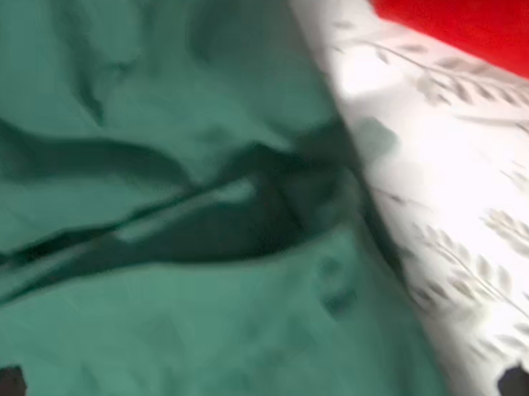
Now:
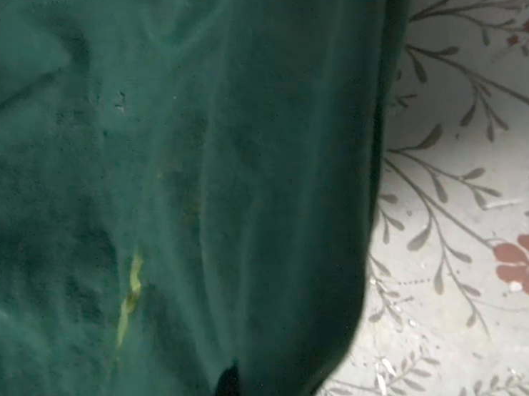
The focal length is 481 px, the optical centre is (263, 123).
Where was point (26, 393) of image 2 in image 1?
out of view
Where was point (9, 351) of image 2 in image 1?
out of view
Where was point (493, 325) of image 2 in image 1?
out of view
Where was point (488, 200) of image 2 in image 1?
out of view
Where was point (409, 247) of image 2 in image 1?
out of view
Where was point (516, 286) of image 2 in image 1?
out of view
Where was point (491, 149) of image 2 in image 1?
out of view
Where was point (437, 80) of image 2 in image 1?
out of view
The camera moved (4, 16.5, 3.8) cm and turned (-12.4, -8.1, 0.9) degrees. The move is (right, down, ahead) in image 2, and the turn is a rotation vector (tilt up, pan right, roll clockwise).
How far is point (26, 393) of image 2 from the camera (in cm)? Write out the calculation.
In image 1: out of view, so can't triangulate
Estimated depth ~ 16.7 cm
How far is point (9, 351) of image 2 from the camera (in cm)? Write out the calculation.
In image 1: out of view, so can't triangulate
Estimated depth ~ 17.0 cm
